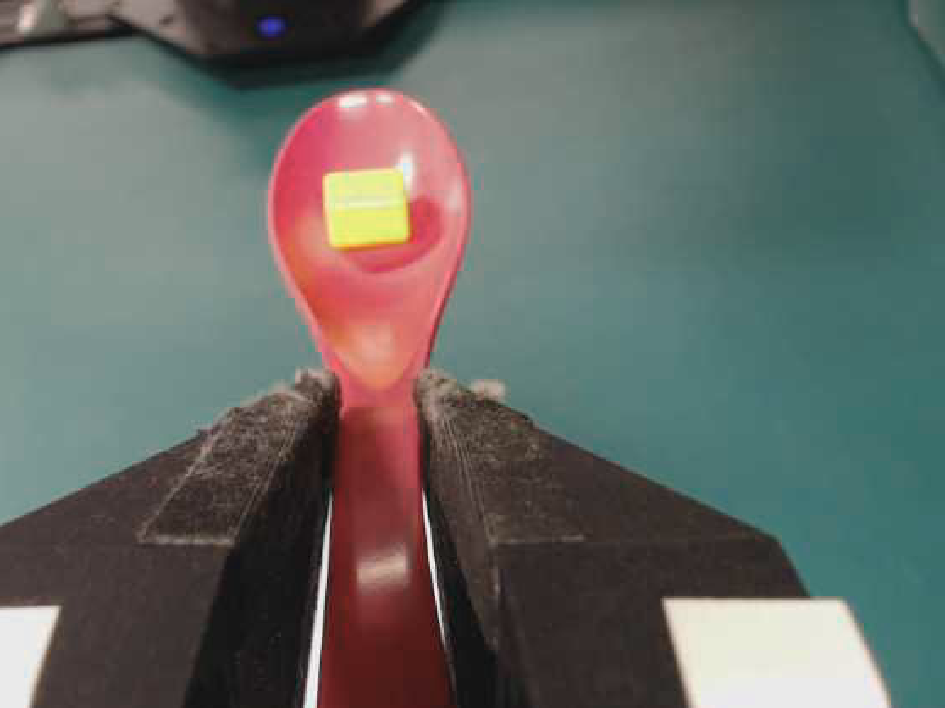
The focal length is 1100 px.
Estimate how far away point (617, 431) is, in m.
0.46
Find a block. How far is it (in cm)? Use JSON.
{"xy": [366, 215], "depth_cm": 20.3}
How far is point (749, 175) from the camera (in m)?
0.56
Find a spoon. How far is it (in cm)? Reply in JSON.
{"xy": [371, 302], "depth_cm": 19.7}
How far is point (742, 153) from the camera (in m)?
0.57
